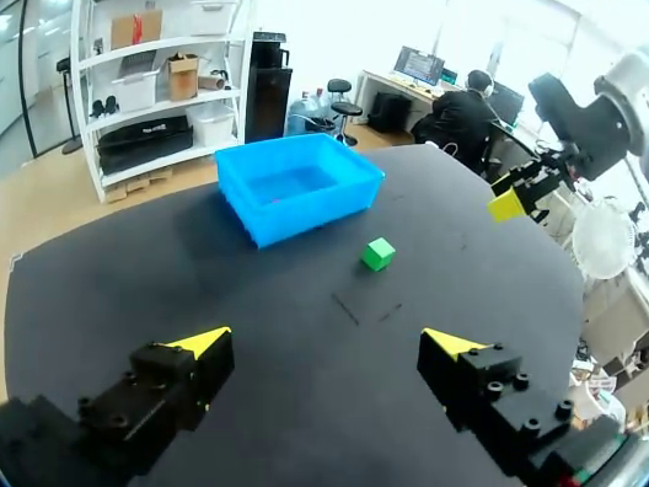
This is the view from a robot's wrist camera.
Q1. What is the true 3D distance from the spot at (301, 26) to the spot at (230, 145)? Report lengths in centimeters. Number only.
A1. 125.9

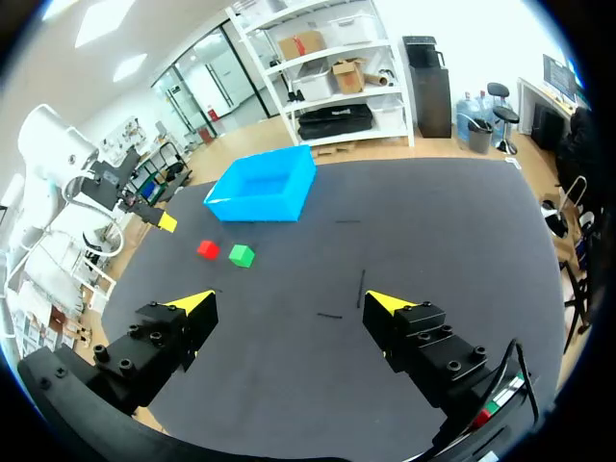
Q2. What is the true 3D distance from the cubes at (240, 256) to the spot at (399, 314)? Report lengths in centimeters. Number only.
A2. 30.9

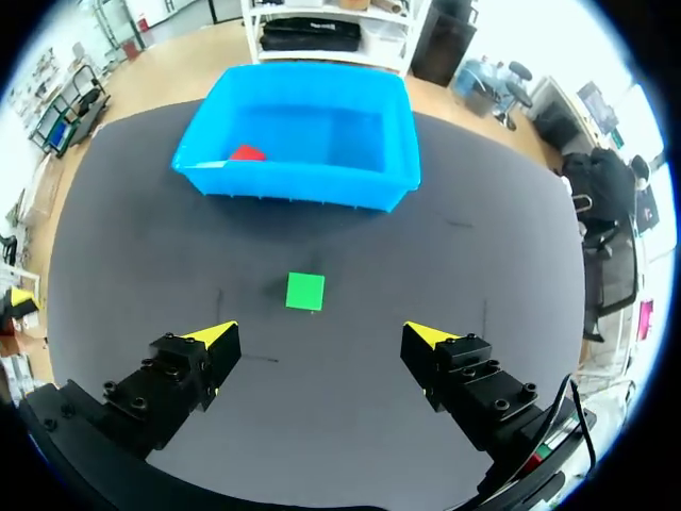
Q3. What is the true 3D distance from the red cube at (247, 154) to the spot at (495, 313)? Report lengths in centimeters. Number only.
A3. 34.3

